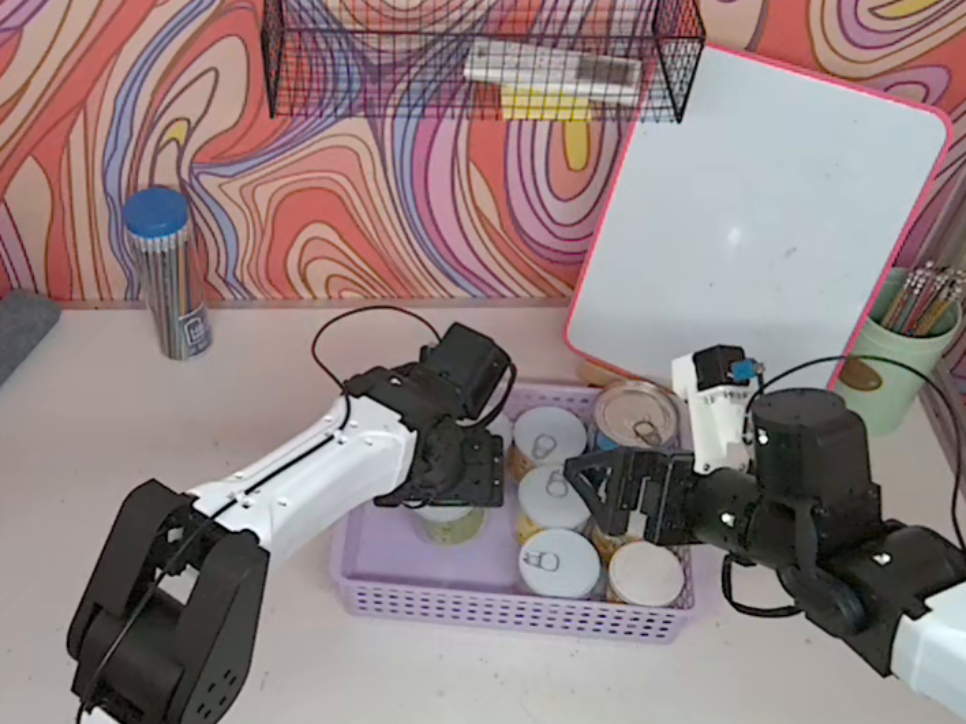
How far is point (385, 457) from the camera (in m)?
0.674
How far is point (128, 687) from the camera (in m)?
0.582
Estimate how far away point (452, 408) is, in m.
0.730
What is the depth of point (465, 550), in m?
0.984
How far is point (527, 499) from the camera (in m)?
0.980
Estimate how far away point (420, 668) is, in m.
0.939
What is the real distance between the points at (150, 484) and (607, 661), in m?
0.534
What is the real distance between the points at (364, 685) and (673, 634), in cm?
29.4
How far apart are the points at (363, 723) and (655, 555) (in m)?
0.311
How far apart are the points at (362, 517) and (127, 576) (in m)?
0.480
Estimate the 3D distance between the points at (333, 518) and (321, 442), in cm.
5.0
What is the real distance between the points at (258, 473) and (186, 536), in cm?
5.8
